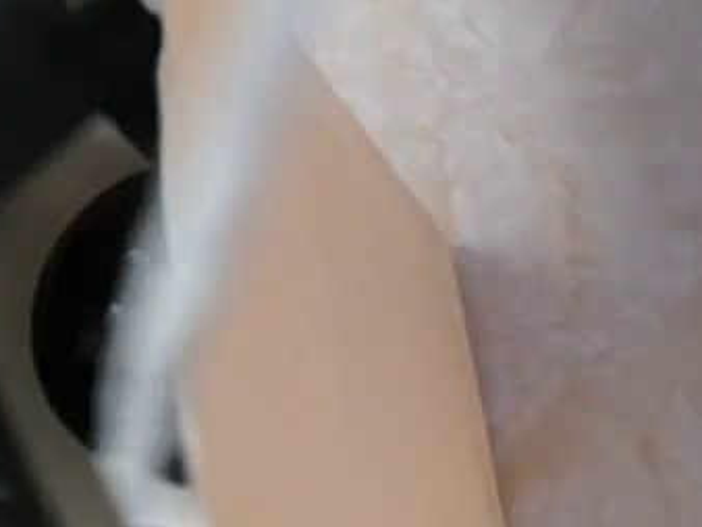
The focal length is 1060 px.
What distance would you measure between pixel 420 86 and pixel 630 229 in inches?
4.40

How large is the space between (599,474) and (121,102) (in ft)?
0.816

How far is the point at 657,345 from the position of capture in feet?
1.221

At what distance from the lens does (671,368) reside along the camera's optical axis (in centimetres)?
36.7

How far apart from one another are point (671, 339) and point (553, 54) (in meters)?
0.133

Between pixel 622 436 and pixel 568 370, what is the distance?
0.032 metres

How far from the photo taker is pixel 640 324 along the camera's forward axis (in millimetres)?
377

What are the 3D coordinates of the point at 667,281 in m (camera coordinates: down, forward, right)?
(0.007, 0.380, 0.117)

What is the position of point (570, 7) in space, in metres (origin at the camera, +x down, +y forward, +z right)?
(-0.109, 0.439, 0.093)

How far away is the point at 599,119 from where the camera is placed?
414 mm

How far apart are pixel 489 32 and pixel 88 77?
0.304 metres

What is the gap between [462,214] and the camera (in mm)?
416

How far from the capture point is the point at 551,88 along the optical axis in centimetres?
42.6

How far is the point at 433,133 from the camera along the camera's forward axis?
0.434m

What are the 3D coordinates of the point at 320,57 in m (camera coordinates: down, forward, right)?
(-0.092, 0.467, -0.014)

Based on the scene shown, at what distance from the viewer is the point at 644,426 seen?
36.2cm

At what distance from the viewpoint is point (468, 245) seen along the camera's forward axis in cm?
41.0
